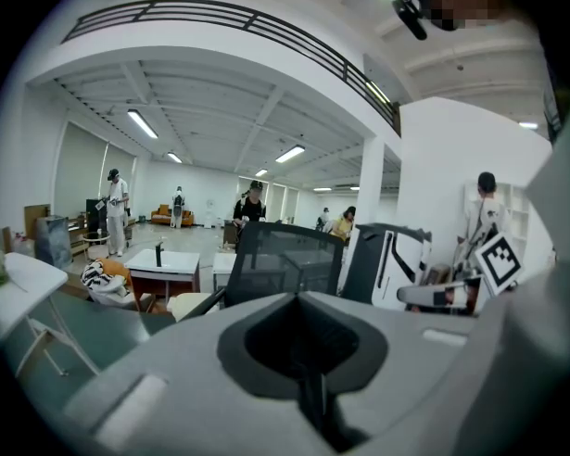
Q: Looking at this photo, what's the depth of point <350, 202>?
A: 186.2 in
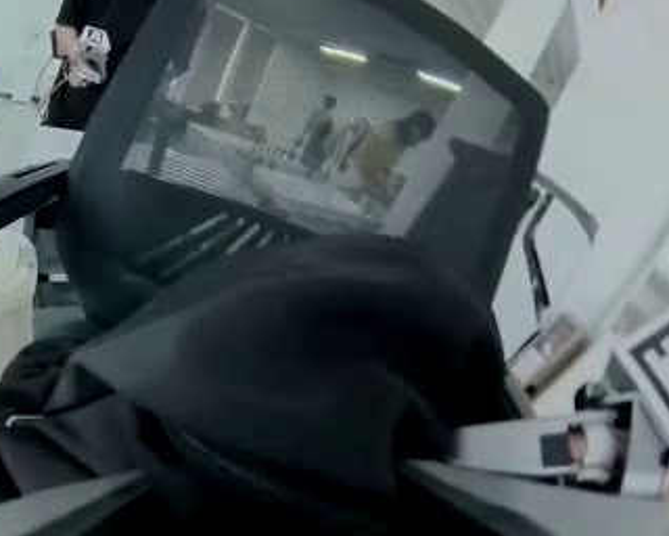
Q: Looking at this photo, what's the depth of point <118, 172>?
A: 9.5 in
